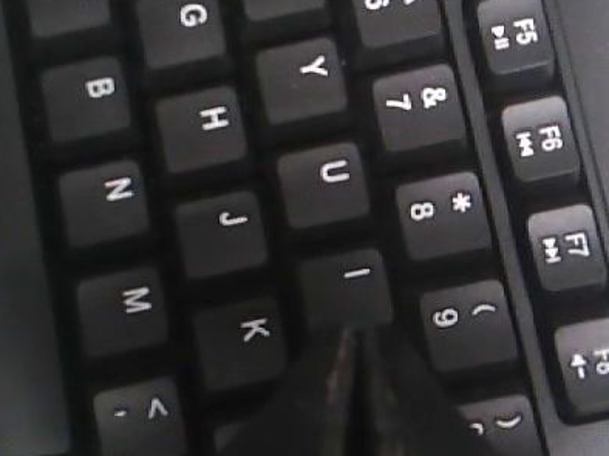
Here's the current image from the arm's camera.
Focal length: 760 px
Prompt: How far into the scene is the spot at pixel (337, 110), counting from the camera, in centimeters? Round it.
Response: About 13 cm.

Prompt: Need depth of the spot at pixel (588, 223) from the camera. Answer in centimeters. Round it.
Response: Close to 13 cm.

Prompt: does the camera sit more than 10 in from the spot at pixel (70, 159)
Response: no

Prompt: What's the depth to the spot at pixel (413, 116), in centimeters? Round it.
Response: Around 13 cm.

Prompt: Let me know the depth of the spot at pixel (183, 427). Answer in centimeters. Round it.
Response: 13 cm or so.

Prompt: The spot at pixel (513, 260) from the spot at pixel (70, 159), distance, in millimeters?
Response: Close to 81 mm.

